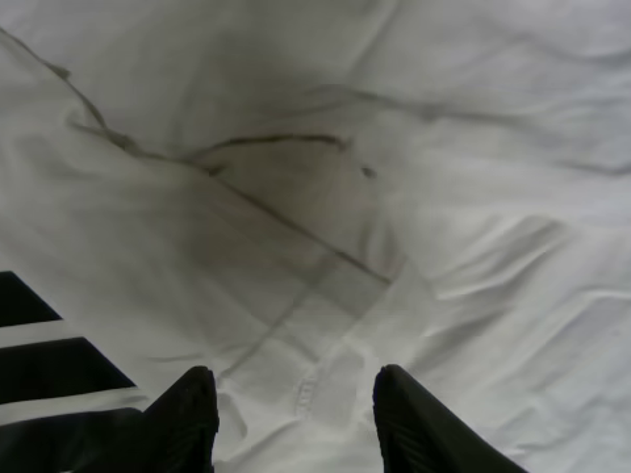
How far does pixel (469, 180) lie from the point of view of this shot, in cm? Just the number.
17.6

how far away is pixel (469, 180) from pixel (614, 264)
I need it in cm. Just the number.
7.4

What depth does the camera see pixel (59, 58) at, in cm? Just the number.
16.8

How far off is pixel (19, 49) from whoever took this picture, in cm? Just the number.
16.7

Give the depth of pixel (527, 126) relative to the camera. I need it in cm. Just the number.
18.1

For this photo, is pixel (614, 264) or pixel (45, 435) closer to the camera?
pixel (45, 435)

